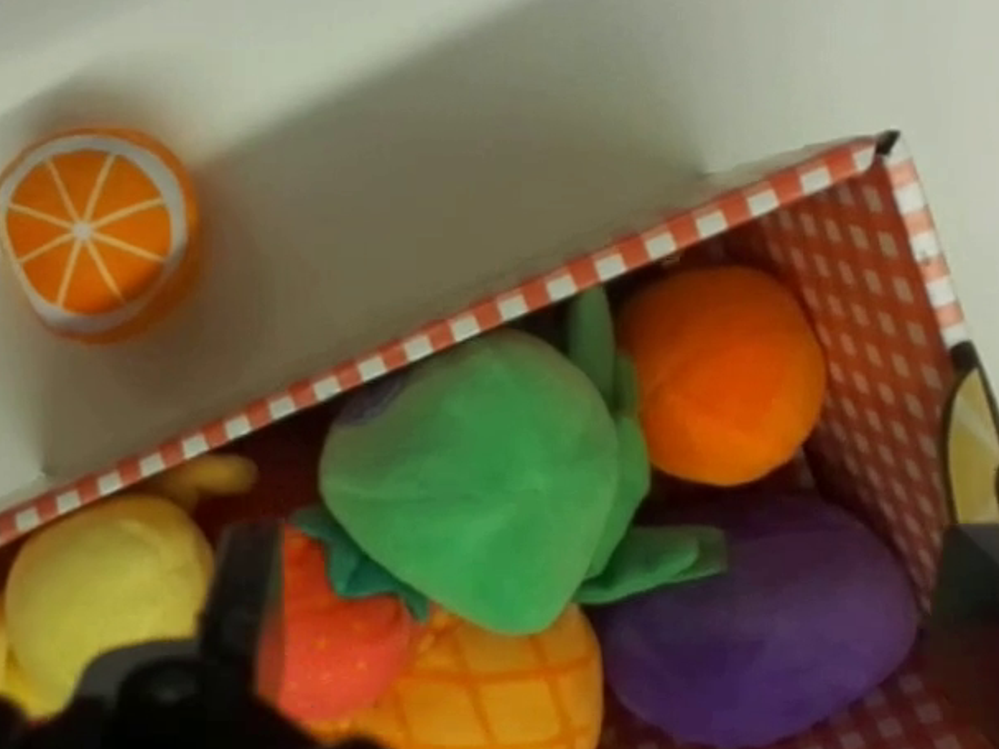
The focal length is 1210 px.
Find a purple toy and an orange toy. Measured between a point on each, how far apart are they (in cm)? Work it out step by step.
Purple toy: pixel (748, 649), depth ≈ 30.6 cm
Orange toy: pixel (718, 341), depth ≈ 29.6 cm
Gap in the image plane ≈ 7.8 cm
Depth gap = 30.6 - 29.6 = 1.0 cm
Distance = √(gap in the image plane² + depth gap²) = √(7.8² + 1.0²) = 7.9 cm
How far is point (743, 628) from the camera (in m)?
0.306
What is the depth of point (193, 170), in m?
0.336
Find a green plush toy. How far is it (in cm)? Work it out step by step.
Pixel: (484, 460)
Edges: (438, 357), (548, 624)
Size in pixels = √((548 - 438)² + (624 - 357)²) = 289 px
Physical size ≈ 6.4 cm
Distance from the camera = focal length · physical size / size in pixels = 1210 · 6.4 / 289 = 26.8 cm
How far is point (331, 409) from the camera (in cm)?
32.7
